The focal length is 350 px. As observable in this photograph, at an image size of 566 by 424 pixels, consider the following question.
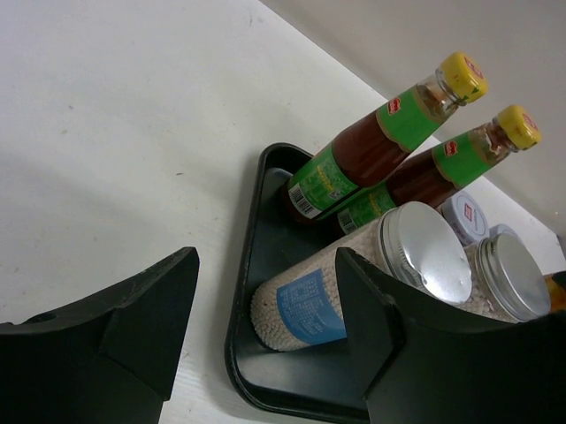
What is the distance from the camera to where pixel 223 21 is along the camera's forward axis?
422mm

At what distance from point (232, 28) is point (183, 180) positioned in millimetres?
246

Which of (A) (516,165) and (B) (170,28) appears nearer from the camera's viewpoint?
(B) (170,28)

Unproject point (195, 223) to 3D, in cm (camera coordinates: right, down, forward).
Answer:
(-6.6, 0.6, 27.9)

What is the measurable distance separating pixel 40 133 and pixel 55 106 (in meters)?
0.03

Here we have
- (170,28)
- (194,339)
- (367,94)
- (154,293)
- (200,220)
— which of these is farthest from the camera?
(367,94)

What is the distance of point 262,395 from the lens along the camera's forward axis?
23.8 centimetres

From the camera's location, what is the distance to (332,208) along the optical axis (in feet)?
1.02

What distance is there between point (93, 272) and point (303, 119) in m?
0.30

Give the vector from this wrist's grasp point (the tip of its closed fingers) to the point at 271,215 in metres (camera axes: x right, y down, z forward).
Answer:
(0.000, -0.018, 0.178)

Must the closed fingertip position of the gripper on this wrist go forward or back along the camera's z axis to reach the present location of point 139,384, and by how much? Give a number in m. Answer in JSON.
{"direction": "back", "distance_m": 0.060}

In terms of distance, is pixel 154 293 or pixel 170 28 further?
pixel 170 28

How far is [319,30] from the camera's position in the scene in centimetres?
54.1

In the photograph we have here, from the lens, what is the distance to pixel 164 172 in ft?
0.93

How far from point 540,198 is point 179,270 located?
848 millimetres

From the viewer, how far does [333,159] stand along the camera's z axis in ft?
0.92

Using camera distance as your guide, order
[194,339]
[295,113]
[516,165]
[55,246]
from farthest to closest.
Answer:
[516,165]
[295,113]
[194,339]
[55,246]

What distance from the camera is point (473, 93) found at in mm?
212

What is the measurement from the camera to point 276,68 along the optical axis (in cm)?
44.0

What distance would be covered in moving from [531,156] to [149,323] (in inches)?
30.31

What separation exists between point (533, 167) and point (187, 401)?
2.444 ft

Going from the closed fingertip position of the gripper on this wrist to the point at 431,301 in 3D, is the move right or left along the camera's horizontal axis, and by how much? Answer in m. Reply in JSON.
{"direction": "right", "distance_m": 0.043}

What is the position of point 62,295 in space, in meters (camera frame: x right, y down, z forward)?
(-0.130, 0.048, 0.207)

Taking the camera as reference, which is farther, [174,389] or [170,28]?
[170,28]

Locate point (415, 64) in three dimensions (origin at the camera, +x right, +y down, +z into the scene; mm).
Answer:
(224, -247, 552)

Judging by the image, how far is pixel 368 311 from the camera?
0.311 feet

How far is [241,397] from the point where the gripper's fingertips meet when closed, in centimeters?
12.1
